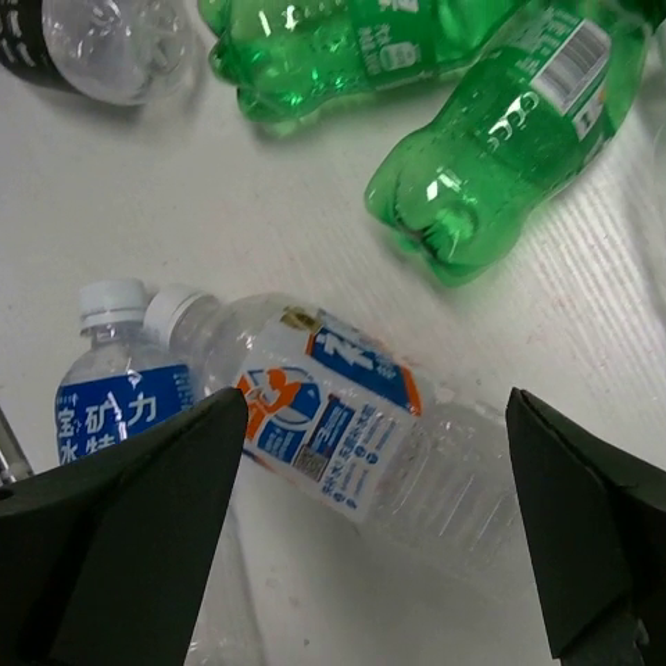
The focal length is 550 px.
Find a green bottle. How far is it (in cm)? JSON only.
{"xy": [539, 107], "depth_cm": 19.3}
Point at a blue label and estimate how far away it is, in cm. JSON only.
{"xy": [100, 412], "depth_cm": 23.0}
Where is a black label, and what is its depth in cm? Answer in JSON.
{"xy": [11, 24], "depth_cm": 23.2}
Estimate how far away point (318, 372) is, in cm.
21.0
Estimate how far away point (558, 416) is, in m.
0.122
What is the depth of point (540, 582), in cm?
11.7
